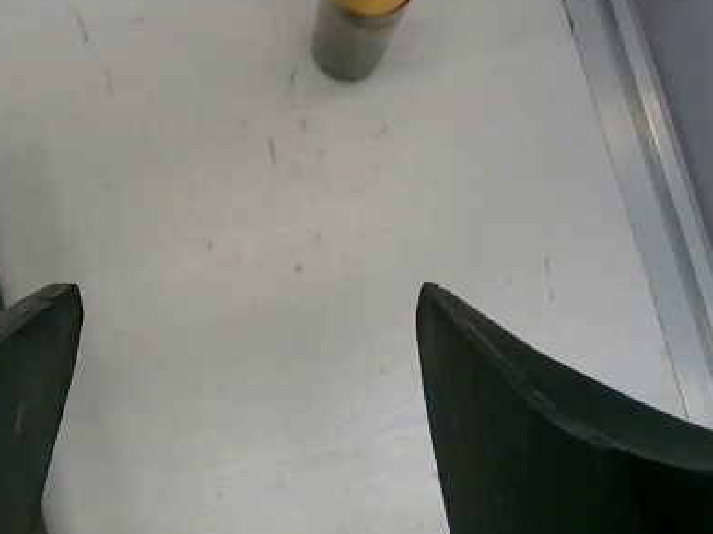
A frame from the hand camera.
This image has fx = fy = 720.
The picture puts point column 535, row 137 at a depth of 17 inches.
The depth at point column 242, row 190 is 16 inches.
In this image, the depth of point column 63, row 510 is roughly 16 inches.
Point column 290, row 37 lies at roughly 16 inches from the camera.
The distance from the camera to point column 428, row 507 is 17 inches.
The camera sees point column 174, row 269 at a depth of 16 inches.
In camera coordinates, point column 104, row 374 has a depth of 16 inches.
